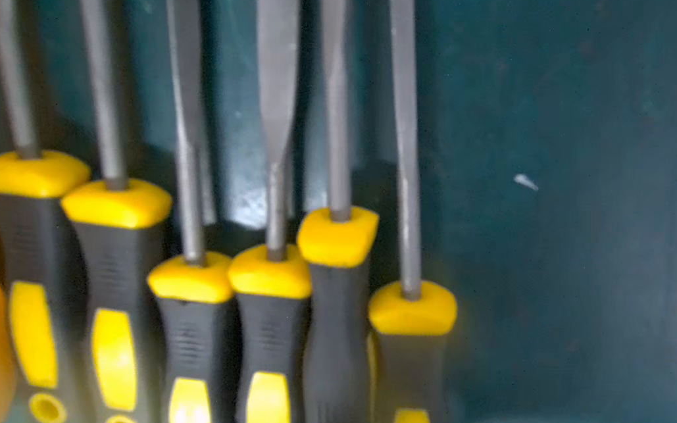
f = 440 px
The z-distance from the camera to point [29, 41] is 9cm.
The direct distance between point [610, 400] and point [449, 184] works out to 6cm.
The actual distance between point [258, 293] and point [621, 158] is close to 7cm.
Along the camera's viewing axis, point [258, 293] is 9cm out.
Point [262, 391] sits 9cm from the camera.
